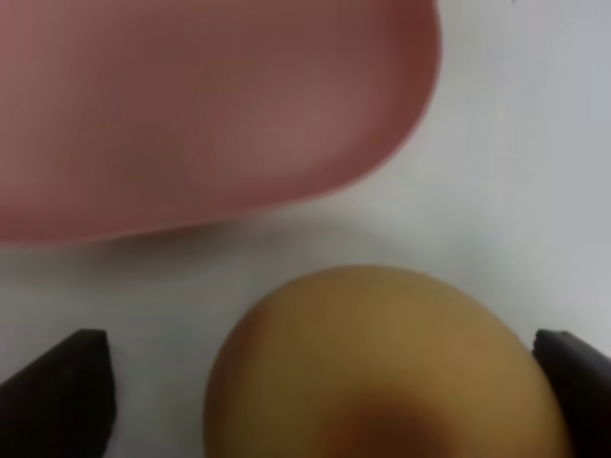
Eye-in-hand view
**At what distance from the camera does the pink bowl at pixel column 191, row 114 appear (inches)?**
~5.3 inches

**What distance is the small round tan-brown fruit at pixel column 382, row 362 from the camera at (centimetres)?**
~8.5 centimetres

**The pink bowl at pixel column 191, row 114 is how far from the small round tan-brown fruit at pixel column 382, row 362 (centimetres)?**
~7.8 centimetres

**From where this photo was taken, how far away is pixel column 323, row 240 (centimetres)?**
~13.1 centimetres

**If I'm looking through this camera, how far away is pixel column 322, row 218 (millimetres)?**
~133 millimetres

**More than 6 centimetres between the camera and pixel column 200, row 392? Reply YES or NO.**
YES

